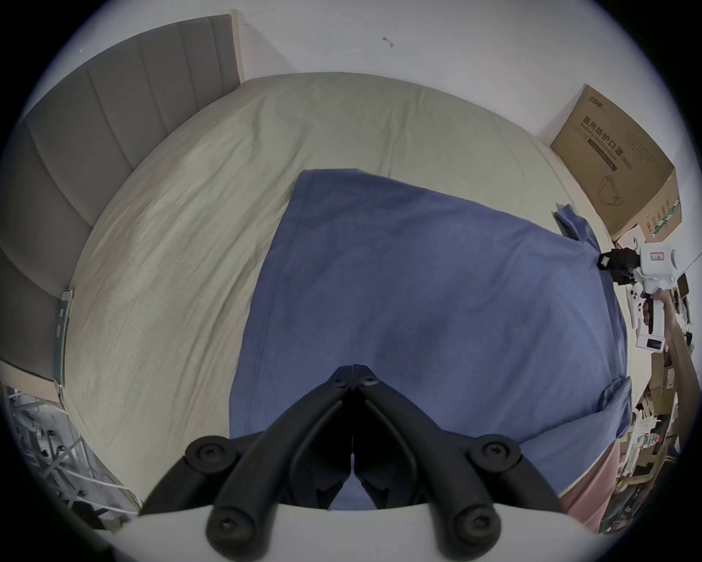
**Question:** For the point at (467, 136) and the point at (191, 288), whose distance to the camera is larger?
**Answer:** point at (467, 136)

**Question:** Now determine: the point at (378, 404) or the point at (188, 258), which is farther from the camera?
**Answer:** point at (188, 258)

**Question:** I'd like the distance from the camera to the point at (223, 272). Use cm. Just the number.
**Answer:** 16.2

